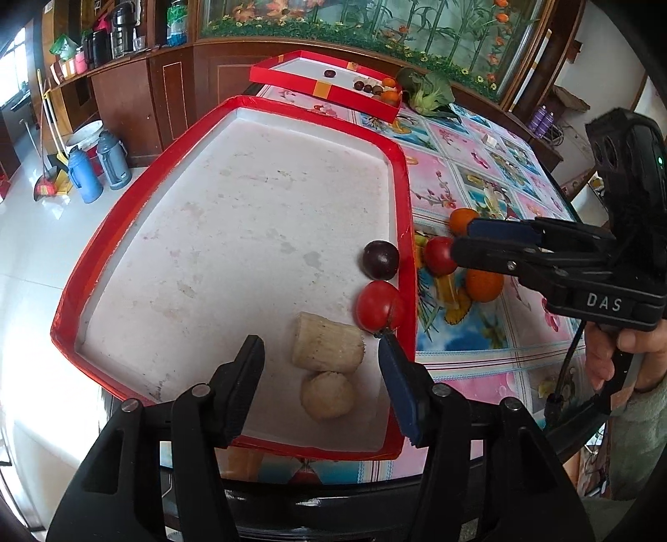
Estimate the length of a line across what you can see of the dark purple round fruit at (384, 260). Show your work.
Real span ≈ 2.8 cm
Edge pixels: (359, 259), (399, 261)
Apparent span = √((399 - 359)² + (261 - 259)²) = 40 px
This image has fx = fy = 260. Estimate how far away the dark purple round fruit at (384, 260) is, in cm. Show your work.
Depth = focal length × real span / apparent span = 260 × 2.8 / 40 = 18.2 cm
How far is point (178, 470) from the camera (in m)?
0.04
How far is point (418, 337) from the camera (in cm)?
17.1
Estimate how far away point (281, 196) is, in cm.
20.3
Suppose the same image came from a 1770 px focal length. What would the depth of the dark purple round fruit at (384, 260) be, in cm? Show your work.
Depth = focal length × real span / apparent span = 1770 × 2.8 / 40 = 123.9 cm
